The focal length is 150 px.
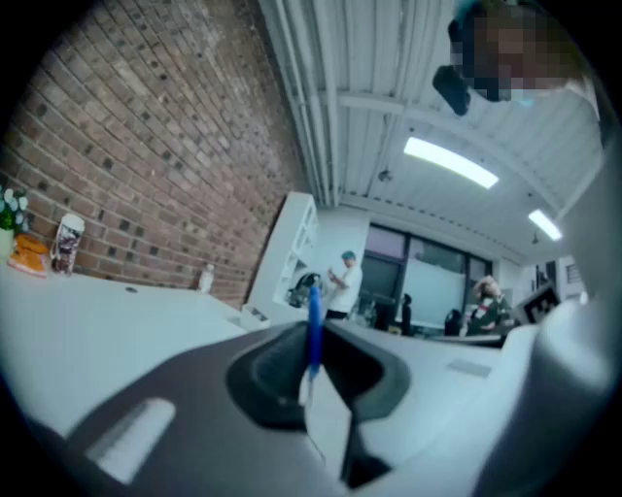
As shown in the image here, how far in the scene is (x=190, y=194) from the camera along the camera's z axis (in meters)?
0.60

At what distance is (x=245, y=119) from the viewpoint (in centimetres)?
73.4

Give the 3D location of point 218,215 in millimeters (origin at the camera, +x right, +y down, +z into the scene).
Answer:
(-600, -217, 829)

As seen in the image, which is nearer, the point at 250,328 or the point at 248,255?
the point at 250,328

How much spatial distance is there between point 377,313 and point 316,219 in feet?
7.04

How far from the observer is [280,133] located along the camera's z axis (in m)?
1.14

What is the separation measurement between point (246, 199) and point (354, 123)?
5.263 feet

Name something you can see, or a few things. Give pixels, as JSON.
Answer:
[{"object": "scissors", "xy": [314, 326]}]

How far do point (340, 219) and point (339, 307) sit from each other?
1658mm

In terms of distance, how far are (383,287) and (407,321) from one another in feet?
3.11

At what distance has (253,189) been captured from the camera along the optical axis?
3.519ft

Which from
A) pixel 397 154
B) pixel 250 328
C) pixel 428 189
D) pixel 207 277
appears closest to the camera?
pixel 250 328

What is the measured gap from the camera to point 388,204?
270.8 cm

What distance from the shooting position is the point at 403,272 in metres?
2.65

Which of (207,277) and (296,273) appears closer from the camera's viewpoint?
(207,277)

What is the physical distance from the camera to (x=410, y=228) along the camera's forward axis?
109.08 inches

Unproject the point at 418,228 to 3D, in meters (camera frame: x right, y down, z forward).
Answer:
(2.207, -0.425, 2.657)

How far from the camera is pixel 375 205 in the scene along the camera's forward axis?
2.72 meters
